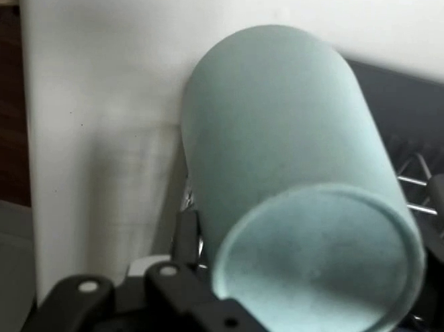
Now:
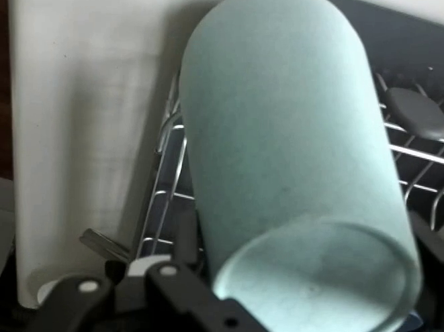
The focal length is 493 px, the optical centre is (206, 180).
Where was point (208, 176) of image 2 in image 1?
moved
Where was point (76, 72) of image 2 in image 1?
[94, 141]
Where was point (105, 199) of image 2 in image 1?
[126, 261]
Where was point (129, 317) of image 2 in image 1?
on the gripper
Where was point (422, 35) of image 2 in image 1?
out of view
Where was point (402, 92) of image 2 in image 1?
out of view
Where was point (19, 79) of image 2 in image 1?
[35, 146]
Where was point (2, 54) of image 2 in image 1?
hidden
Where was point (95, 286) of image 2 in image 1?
on the gripper
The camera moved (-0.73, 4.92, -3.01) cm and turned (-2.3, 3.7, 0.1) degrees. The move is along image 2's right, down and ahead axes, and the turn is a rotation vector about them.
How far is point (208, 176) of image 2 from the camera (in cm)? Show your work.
Match in image 1: it moved, so can't triangulate
Depth by eye ≈ 15.6 cm
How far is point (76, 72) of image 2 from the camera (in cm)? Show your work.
Match in image 1: (94, 141)
Lens distortion: small
Without the rotation = (94, 141) rotated by (2.3, -3.7, -0.1) degrees = (59, 120)
Shift in y = 120 - 72 = 48 px
Pixels from centre = 120 - 180 = -60 px
Depth = (focal length * move down - pixels from centre * move ahead) / shift = (493 * 4.92 - (-60) * (-3.01)) / 48 = (2425.56 - 180.6) / 48 = 2244.96 / 48 = 46.8 cm
